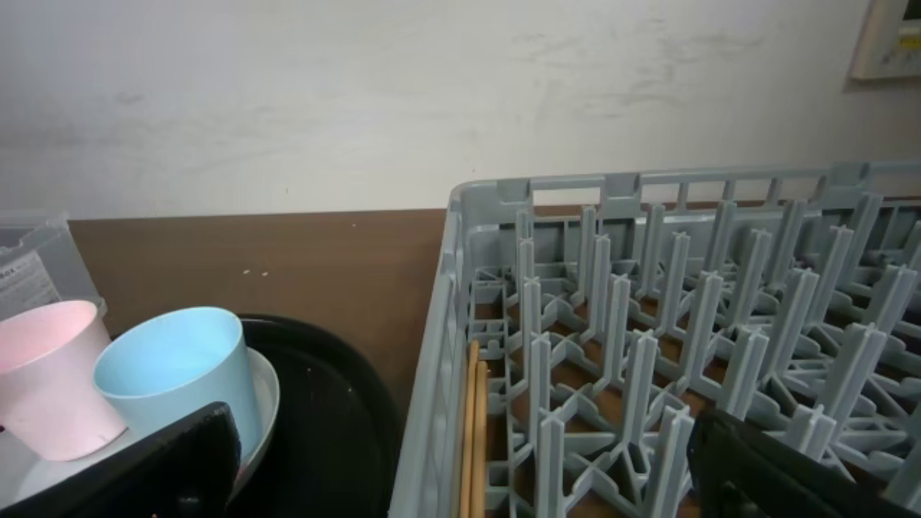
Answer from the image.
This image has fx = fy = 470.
### Relative to the TCP, is the blue cup seen at (170, 369) off to the right?
nope

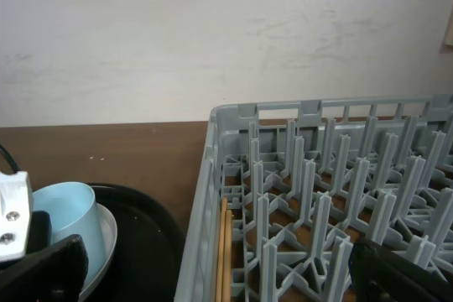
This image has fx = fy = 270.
### Relative to the TCP, is the blue cup seen at (66, 198) off to the right?
nope

